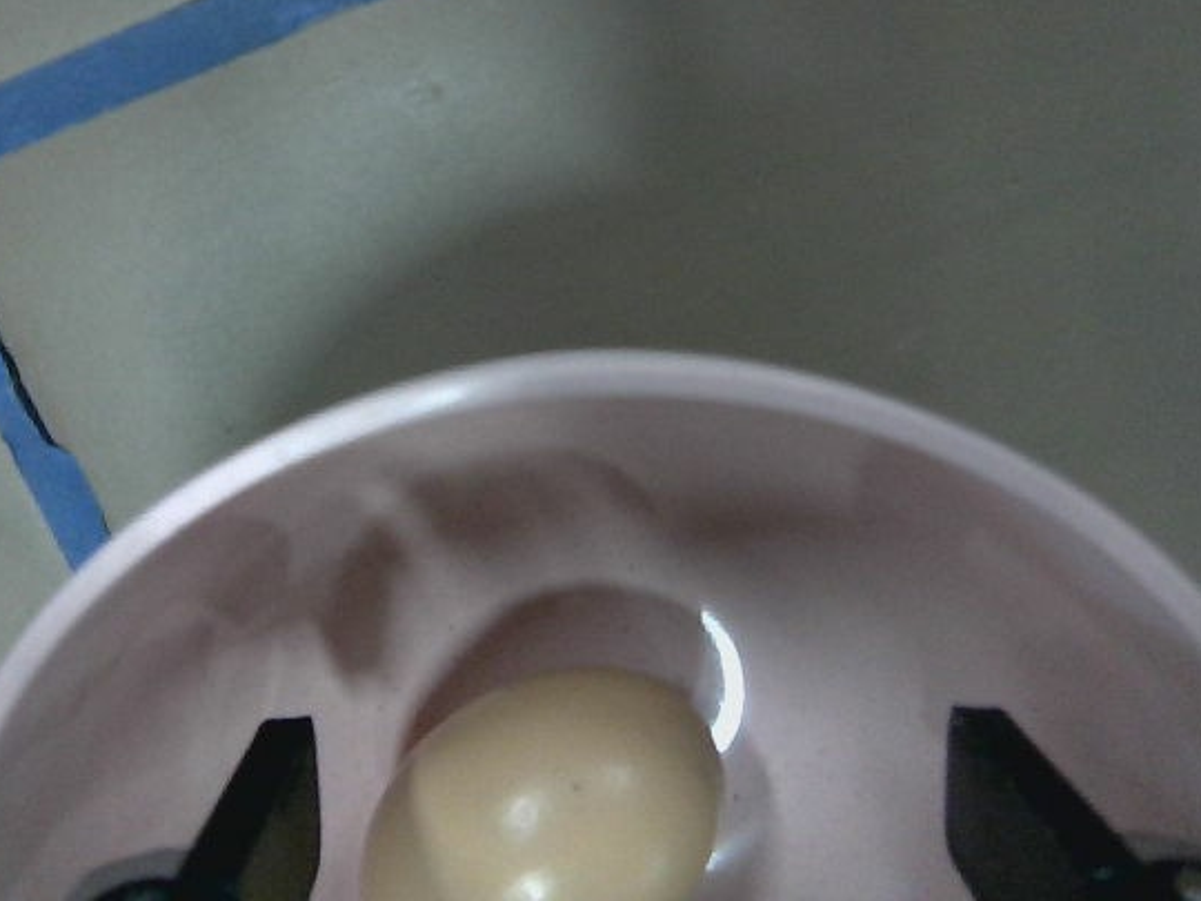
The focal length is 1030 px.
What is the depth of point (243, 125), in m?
0.157
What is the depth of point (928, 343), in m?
0.164
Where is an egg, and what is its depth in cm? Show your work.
Location: (566, 788)
Opposite edges: (390, 785), (721, 785)
Span in pixels = 721 - 390 = 331 px
Real span: about 4.8 cm
Depth = focal length * real span / span in pixels = 1030 * 4.8 / 331 = 14.9 cm
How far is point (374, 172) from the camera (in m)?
0.158
